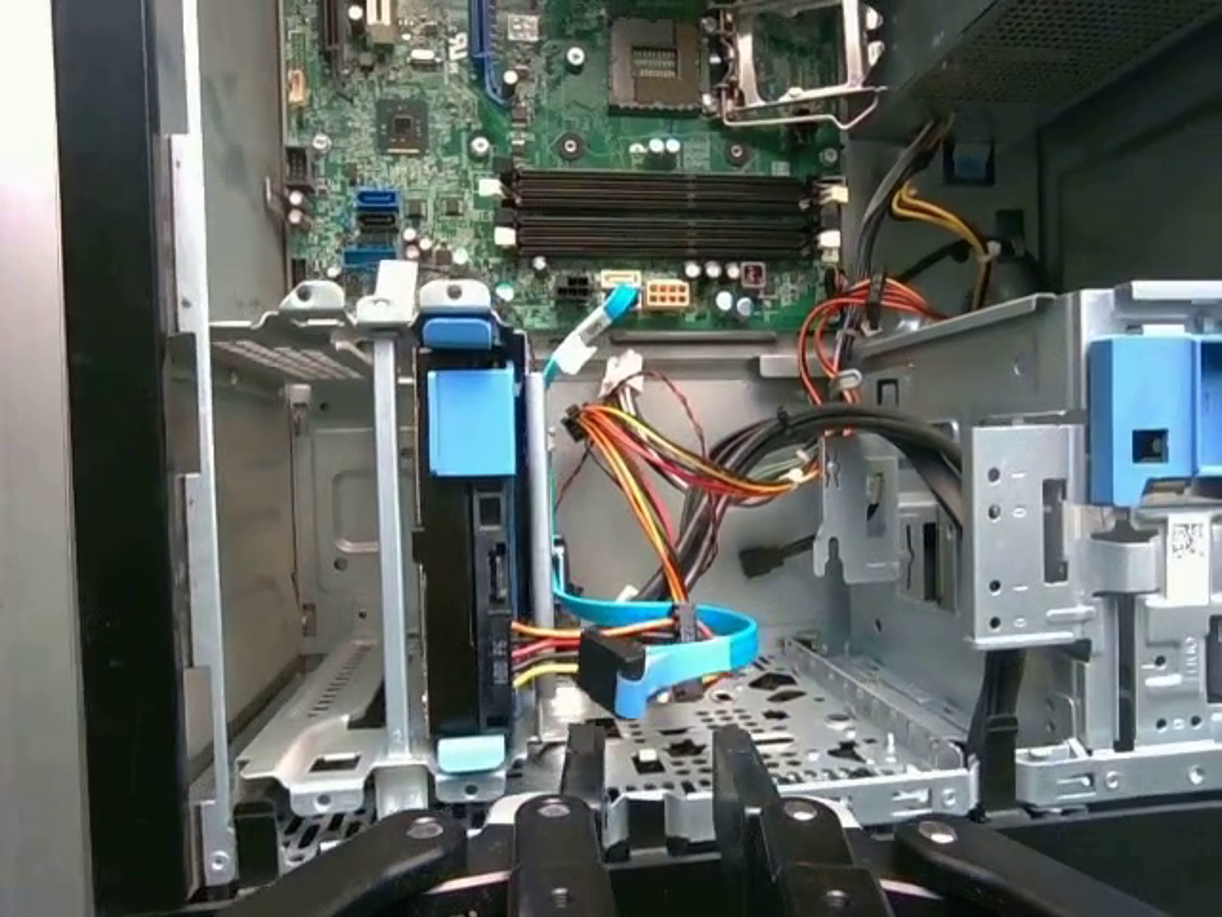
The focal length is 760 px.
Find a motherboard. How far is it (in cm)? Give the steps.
Pixel: (541, 148)
Edge pixels: (287, 166), (839, 166)
Apparent size = 839 - 287 = 552 px
Physical size: about 24.0 cm
Distance from the camera = focal length * physical size / apparent size = 760 * 24.0 / 552 = 33.0 cm
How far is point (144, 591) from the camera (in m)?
0.163
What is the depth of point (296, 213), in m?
0.304
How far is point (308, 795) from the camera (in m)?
0.183
